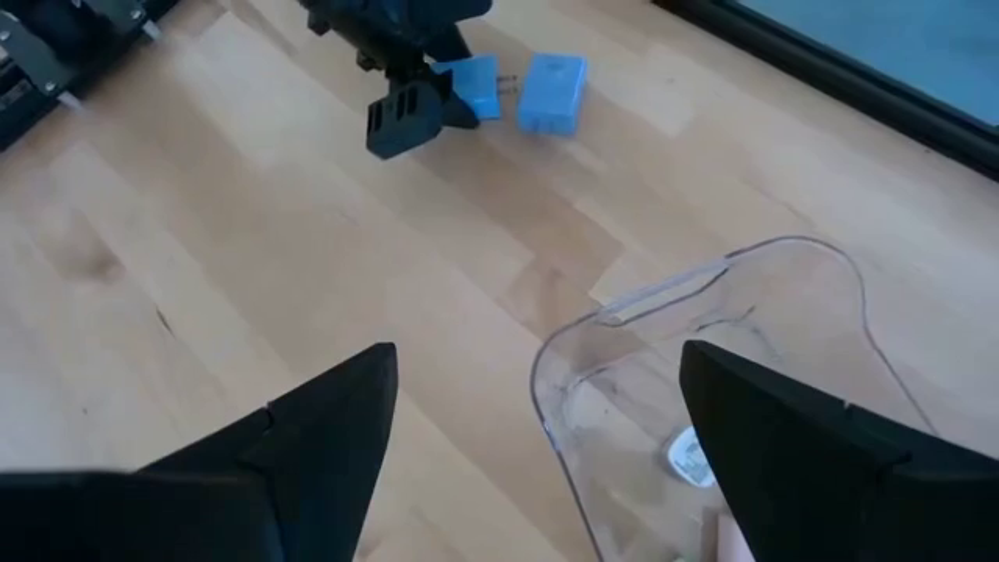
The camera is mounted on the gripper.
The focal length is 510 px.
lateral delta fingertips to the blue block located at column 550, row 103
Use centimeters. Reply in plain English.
The lateral shift required before the jaws line up with the blue block located at column 550, row 103 is 2.9 cm right.

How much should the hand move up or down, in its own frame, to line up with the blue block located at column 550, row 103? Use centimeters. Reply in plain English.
For the arm to point straight at the blue block located at column 550, row 103, its up/down shift in gripper coordinates is 4.4 cm up.

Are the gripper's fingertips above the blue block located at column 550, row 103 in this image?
No.

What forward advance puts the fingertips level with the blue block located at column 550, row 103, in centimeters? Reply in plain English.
The axial distance from the jaws to the blue block located at column 550, row 103 is 31.8 cm.

